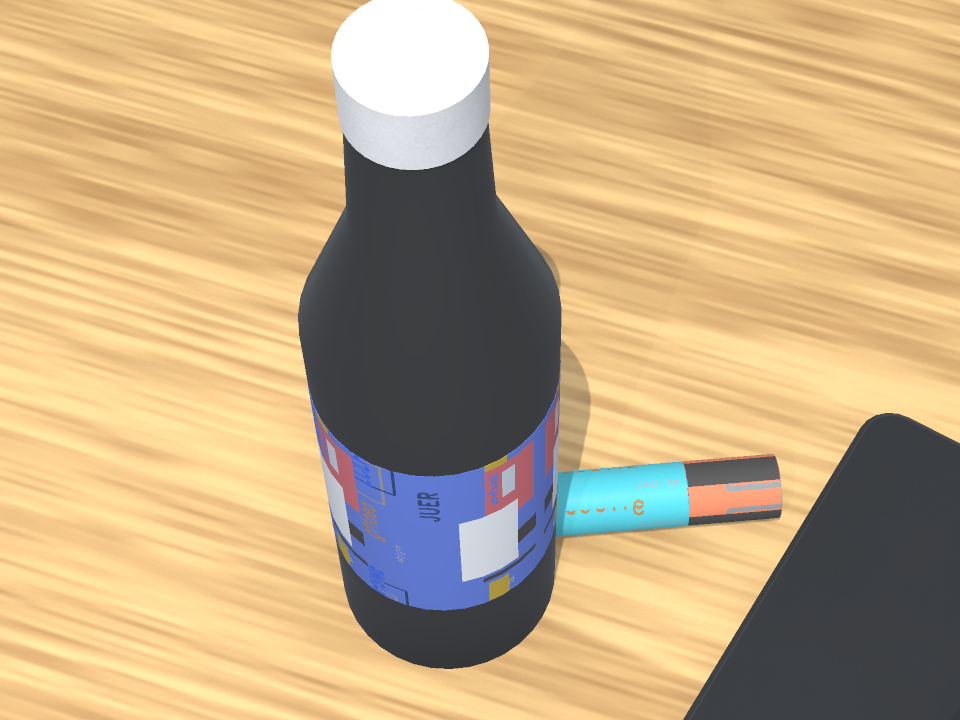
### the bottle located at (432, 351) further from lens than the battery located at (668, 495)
nope

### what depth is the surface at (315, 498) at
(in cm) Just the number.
61.0

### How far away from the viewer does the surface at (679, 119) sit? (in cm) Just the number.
67.7

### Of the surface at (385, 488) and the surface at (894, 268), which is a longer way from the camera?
surface at (894, 268)

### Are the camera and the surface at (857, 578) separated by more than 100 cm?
nope

